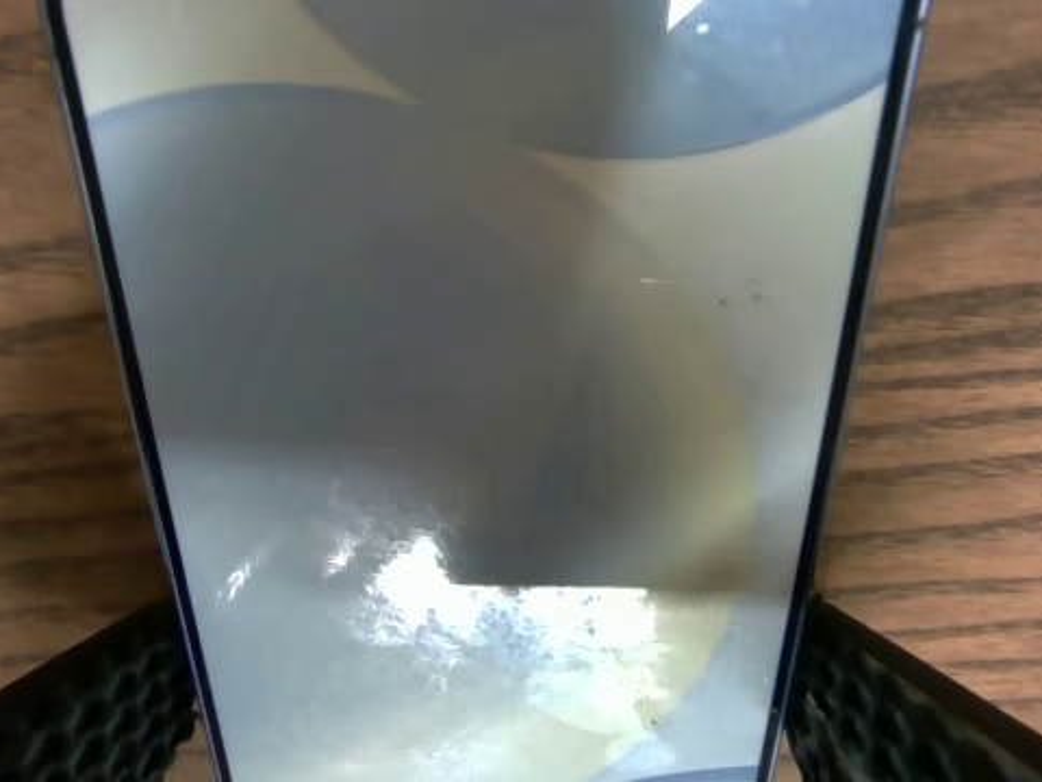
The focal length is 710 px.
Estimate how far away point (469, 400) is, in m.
0.074
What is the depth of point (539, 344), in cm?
7.2
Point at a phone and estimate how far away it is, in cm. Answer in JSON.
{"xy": [489, 220], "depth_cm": 6.7}
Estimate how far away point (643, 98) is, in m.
0.063
